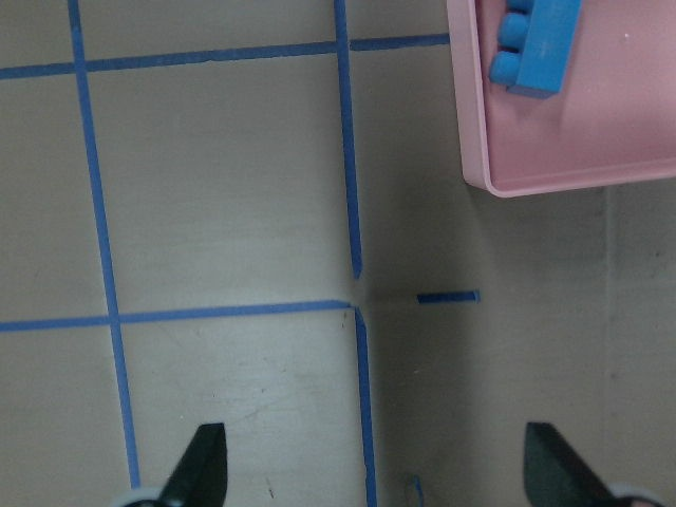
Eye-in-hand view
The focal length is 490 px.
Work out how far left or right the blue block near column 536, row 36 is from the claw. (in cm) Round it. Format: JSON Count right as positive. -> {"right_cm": 15}
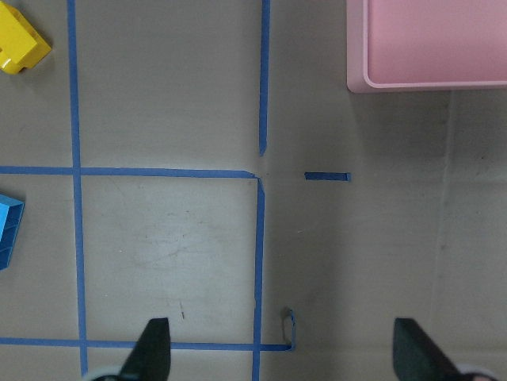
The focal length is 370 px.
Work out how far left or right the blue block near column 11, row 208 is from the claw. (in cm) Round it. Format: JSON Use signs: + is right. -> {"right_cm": -32}
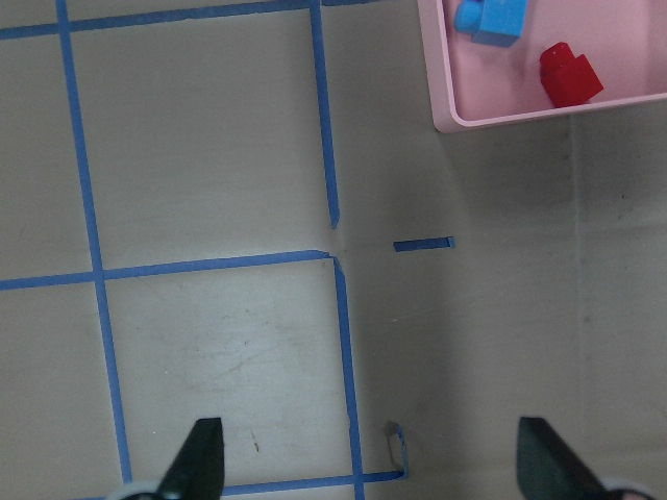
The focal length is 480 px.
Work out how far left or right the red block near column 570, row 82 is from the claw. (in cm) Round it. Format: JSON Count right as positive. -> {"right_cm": 20}
